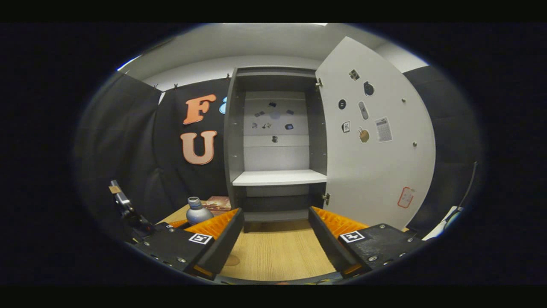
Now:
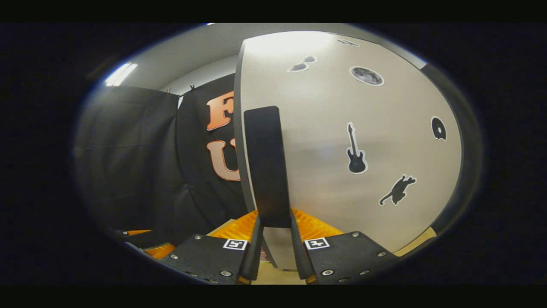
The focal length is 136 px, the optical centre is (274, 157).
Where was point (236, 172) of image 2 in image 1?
[203, 157]
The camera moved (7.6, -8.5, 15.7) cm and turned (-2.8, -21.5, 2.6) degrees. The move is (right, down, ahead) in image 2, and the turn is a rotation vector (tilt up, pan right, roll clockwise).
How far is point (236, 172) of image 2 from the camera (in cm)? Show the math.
Same point in image 1: (203, 157)
Lens distortion: too large to triangulate
Estimated depth ~ 65.5 cm
